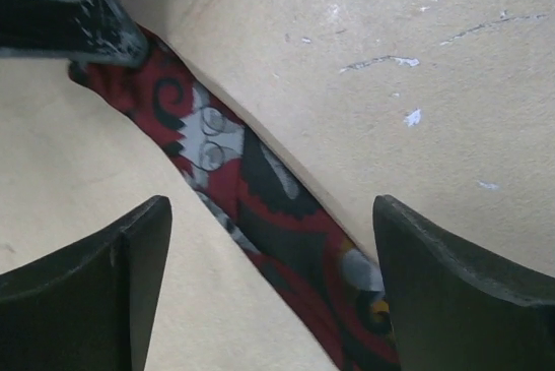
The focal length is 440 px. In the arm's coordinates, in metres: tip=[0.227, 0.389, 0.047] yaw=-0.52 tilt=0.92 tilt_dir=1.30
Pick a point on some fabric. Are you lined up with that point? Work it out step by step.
Fabric: at (298, 248)
Spot straight below the gripper: (299, 194)
Error right in the image ≈ 0.000 m
Error up in the image ≈ -0.023 m
Image right, in the arm's axes = (cos(yaw), sin(yaw)) = (cos(-0.52), sin(-0.52)) = (0.868, -0.497)
Image up, in the arm's axes = (-sin(yaw), cos(yaw)) = (0.497, 0.868)
Move = error right × image right + error up × image up = 0.000 × (0.868, -0.497) + (-0.023) × (0.497, 0.868) = (-0.011, -0.020) m
Goal = tip + move = (0.227, 0.389) + (-0.011, -0.020) = (0.216, 0.369) m
Length of the move = √((-0.011)² + (-0.020)²) = 0.023 m
Lined up (within 0.02 m)? 0.023 ≥ 0.02, so no
